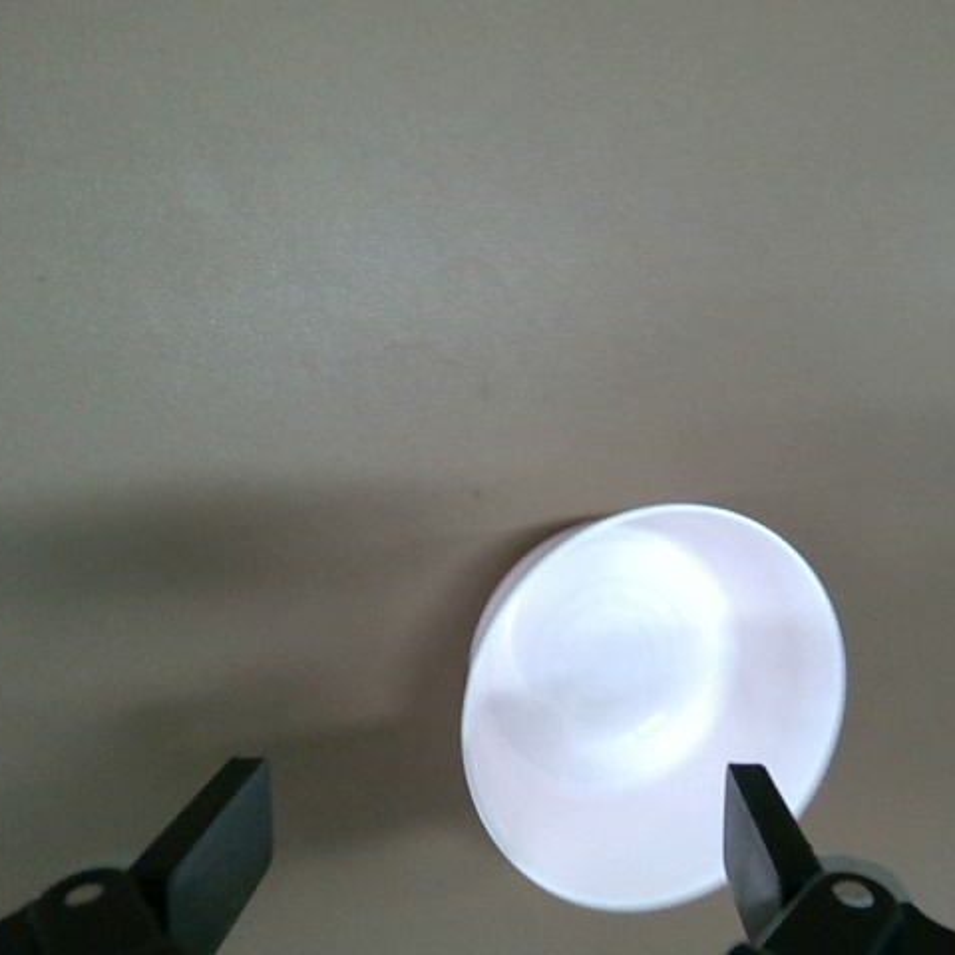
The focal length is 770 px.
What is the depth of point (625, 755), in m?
0.27
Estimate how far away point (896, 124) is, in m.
0.28
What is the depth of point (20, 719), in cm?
21.0
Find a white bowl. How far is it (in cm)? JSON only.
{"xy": [659, 647], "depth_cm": 26.6}
